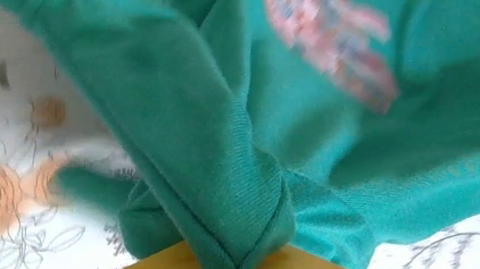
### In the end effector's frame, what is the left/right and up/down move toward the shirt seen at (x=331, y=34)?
8.4 cm right, then 4.0 cm down.

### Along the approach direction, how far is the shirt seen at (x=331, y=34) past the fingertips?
Approximately 26.6 cm.

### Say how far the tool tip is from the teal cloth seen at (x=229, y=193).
Approximately 1.5 cm.

